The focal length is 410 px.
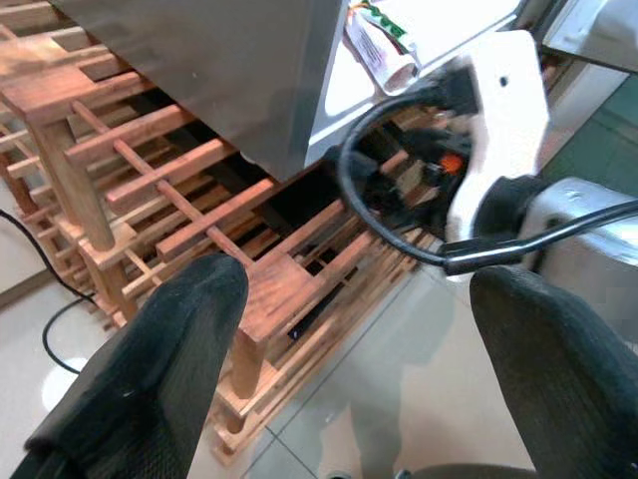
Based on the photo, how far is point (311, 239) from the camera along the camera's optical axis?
245mm

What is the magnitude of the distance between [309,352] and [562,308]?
355 millimetres

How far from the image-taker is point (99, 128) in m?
0.26

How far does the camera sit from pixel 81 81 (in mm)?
275

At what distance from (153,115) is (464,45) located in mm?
267

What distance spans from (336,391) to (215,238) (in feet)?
2.24

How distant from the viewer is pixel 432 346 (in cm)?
92.4

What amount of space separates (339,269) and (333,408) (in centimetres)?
67.1

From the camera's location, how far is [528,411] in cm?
7.7

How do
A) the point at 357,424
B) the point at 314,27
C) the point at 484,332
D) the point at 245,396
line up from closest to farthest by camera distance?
the point at 484,332 < the point at 314,27 < the point at 245,396 < the point at 357,424

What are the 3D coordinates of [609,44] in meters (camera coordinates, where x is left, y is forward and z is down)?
(-0.311, 0.435, -0.211)

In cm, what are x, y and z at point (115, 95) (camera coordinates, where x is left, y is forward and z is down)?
(14.5, 28.3, -10.1)

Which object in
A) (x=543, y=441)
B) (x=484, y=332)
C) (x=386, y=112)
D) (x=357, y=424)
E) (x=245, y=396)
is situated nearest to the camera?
(x=543, y=441)

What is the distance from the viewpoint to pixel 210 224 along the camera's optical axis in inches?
9.34

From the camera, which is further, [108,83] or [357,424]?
[357,424]

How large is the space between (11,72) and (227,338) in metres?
0.28

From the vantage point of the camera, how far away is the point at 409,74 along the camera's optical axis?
0.28 metres

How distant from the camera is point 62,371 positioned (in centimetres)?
70.8

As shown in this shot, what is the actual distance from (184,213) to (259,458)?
0.66 meters

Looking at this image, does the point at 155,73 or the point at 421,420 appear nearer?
the point at 155,73

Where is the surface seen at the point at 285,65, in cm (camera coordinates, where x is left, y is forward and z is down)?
(1.8, 20.3, -8.8)

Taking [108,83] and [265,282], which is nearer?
[265,282]

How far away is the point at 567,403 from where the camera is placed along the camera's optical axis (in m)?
0.07
